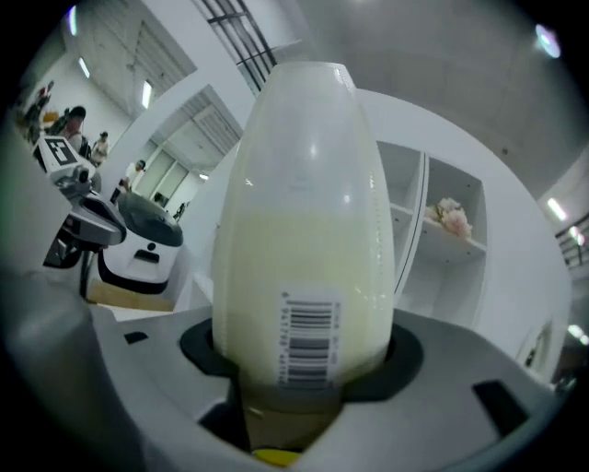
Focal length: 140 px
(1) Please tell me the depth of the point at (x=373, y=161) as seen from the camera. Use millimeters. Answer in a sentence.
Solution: The distance between the lens and the point at (x=373, y=161) is 75 mm.
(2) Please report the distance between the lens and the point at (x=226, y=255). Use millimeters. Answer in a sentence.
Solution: The estimated depth of the point at (x=226, y=255) from the camera is 64 mm.
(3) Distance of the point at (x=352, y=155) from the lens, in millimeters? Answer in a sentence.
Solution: The distance between the camera and the point at (x=352, y=155) comes out to 74 mm.
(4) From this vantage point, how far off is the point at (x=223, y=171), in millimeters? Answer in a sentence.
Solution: The point at (x=223, y=171) is at a depth of 1255 mm.
